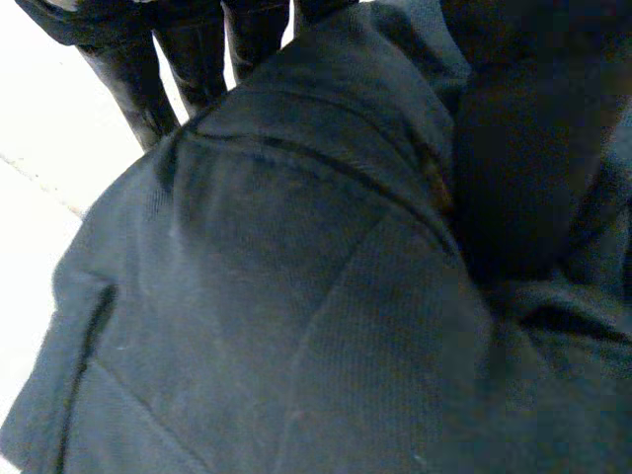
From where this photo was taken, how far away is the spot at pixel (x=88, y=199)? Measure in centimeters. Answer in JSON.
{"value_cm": 42.9}
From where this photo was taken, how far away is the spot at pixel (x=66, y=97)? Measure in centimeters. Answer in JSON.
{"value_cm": 41.0}
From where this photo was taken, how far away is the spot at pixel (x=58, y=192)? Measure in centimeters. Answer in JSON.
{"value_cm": 42.4}
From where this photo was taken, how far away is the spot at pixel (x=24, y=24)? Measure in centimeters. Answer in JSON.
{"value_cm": 39.2}
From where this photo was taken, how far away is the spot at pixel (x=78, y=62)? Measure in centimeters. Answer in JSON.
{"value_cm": 40.7}
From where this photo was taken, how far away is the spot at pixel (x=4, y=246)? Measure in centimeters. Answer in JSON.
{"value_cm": 37.8}
